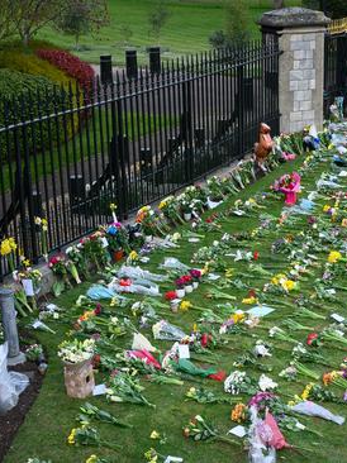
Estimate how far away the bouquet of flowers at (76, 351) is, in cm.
745.7
